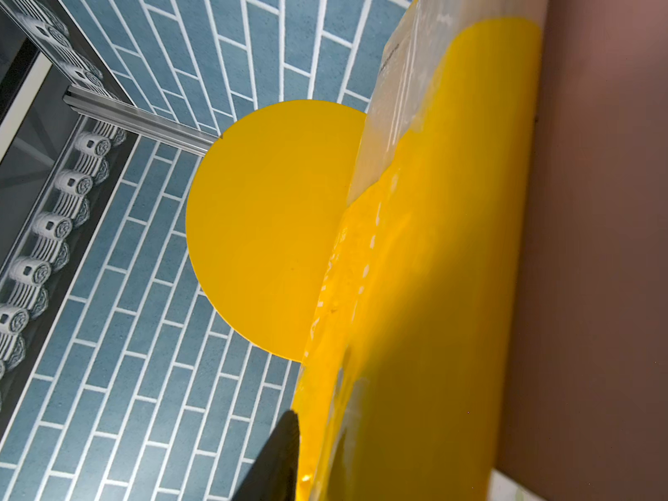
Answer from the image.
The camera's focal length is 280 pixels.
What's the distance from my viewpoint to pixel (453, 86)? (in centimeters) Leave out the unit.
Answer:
7.6
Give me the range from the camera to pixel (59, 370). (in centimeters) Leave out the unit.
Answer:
48.3
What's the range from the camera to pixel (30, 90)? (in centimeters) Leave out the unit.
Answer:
149.8
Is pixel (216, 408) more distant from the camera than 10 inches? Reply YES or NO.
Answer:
YES
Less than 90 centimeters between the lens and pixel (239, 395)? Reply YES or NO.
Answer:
YES
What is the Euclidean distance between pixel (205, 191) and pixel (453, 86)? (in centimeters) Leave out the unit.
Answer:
18.1
